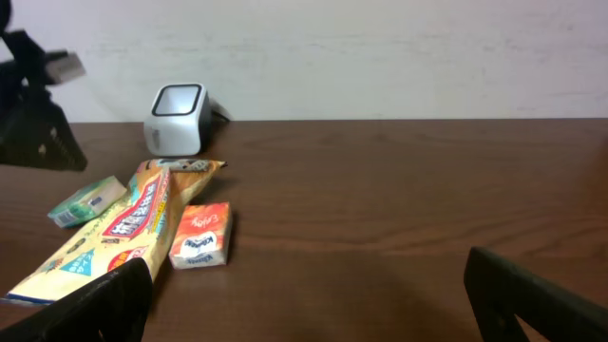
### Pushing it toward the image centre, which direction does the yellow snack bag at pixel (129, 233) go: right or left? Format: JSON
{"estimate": "right"}

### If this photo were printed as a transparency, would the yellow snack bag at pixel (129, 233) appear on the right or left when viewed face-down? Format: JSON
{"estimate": "right"}

